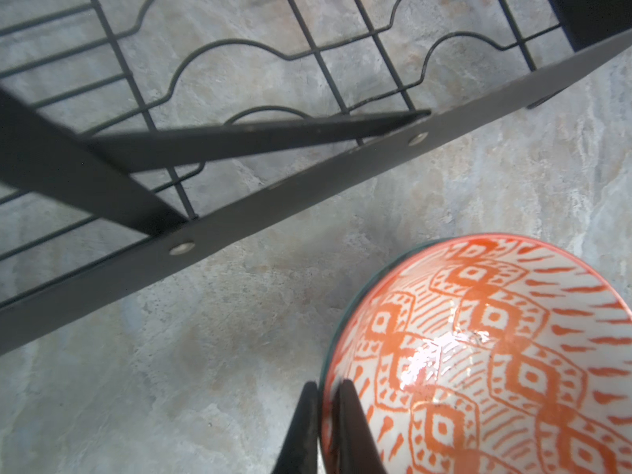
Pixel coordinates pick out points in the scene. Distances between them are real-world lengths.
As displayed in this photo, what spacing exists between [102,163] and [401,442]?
144 mm

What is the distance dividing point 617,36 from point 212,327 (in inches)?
8.30

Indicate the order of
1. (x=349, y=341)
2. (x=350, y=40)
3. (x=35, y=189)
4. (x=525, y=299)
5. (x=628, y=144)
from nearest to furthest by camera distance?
(x=35, y=189) → (x=349, y=341) → (x=525, y=299) → (x=350, y=40) → (x=628, y=144)

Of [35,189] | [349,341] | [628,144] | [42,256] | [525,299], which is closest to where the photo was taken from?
[35,189]

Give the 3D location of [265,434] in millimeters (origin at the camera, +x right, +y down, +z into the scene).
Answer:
(-26, 97, 139)

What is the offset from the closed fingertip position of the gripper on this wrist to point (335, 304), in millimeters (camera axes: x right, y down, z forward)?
(7, -16, 56)

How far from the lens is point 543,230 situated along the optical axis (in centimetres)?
17.1

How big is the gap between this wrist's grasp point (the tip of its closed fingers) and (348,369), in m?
0.012

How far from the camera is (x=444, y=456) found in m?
0.119

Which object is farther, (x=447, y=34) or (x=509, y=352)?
(x=447, y=34)

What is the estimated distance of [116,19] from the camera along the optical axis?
0.477ft

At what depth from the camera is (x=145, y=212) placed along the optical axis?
0.230ft

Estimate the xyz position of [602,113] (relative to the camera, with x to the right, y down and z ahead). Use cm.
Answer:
(21.0, -8.5, 18.6)

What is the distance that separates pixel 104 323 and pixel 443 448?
0.569ft

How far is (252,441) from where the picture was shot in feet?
0.451

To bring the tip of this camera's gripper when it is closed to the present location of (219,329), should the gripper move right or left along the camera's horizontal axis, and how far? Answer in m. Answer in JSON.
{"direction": "left", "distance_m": 0.055}

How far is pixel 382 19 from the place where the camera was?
0.164 metres

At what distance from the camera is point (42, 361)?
131mm

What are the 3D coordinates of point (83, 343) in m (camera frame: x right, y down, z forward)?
(-0.113, 0.048, 0.134)

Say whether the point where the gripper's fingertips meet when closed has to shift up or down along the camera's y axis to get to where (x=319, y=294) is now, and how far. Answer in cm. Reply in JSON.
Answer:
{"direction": "up", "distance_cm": 2.1}

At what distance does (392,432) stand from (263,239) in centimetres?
10.8

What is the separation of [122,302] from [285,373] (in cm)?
9.0

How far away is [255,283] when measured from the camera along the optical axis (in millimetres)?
147

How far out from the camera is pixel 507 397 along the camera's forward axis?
120 mm

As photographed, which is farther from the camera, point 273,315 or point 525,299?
point 273,315

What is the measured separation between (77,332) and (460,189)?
22.4cm

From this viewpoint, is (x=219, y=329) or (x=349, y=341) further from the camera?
(x=219, y=329)
